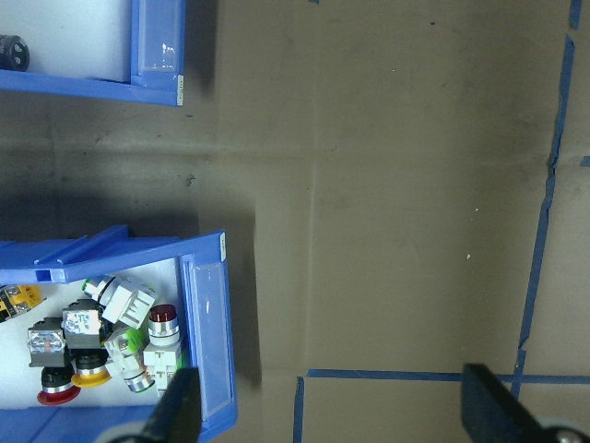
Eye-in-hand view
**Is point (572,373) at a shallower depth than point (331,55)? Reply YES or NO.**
NO

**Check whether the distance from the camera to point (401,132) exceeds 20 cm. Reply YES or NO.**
YES

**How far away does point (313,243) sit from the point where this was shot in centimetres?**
About 43.4 cm from the camera.

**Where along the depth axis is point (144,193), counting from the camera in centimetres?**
It's about 42.5 cm away.

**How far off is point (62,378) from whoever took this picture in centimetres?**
Somewhere near 40.4 cm.

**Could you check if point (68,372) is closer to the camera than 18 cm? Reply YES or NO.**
NO

